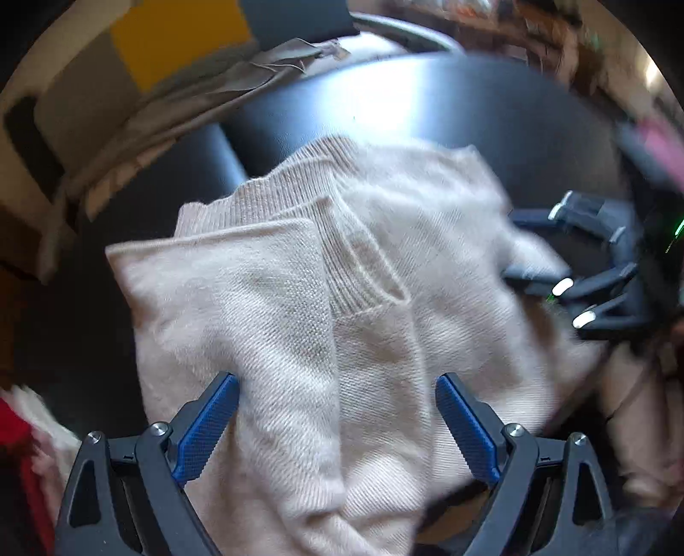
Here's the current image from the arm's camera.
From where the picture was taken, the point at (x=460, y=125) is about 24 centimeters away.
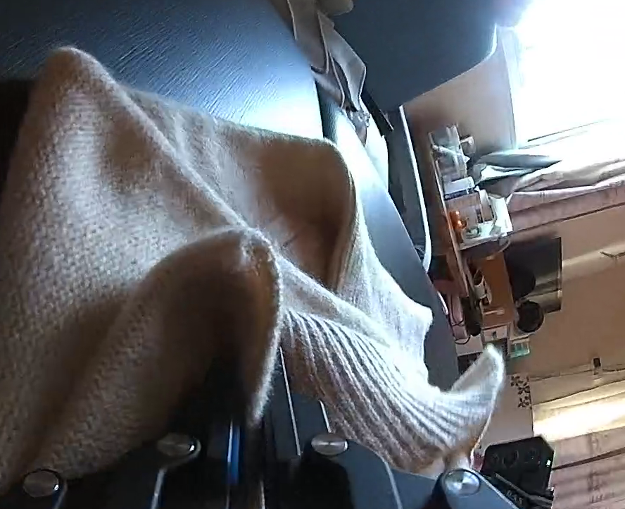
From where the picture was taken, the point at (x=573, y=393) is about 274 centimeters away.
